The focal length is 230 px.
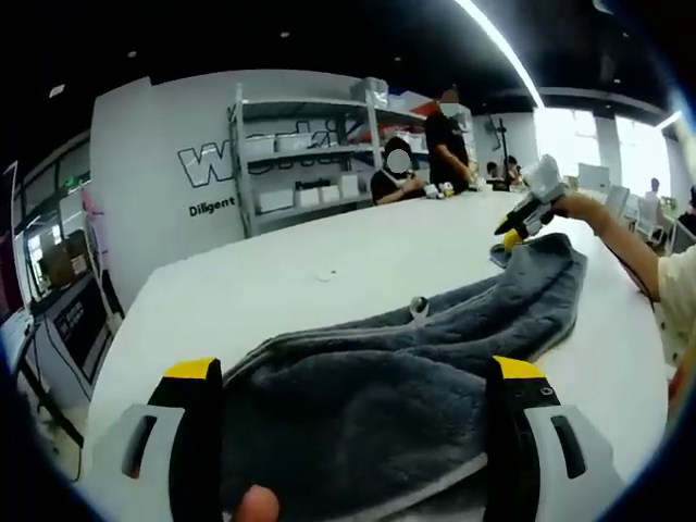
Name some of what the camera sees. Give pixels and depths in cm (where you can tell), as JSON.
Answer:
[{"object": "grey towel", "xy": [402, 370]}, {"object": "wide white table", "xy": [359, 261], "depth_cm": 48.3}]

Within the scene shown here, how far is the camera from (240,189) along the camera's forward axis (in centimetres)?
221.2

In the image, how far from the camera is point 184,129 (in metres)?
1.667

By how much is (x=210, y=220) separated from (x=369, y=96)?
2289 mm

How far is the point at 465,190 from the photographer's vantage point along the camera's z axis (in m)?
1.680

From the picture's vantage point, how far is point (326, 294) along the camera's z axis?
1.199 ft

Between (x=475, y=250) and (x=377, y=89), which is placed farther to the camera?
(x=377, y=89)

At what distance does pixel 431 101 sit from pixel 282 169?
3.760m

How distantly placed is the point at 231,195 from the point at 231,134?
71.1cm

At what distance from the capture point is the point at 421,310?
24.8cm

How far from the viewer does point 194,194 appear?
1944 mm

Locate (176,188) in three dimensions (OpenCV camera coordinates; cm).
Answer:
(-181.6, -75.1, 179.7)

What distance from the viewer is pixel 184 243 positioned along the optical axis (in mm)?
1969

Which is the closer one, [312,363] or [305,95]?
[312,363]

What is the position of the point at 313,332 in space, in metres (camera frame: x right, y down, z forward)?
(-0.036, 0.066, 0.207)

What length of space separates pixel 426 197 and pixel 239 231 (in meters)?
1.975

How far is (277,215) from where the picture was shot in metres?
2.118

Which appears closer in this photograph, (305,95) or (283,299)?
(283,299)
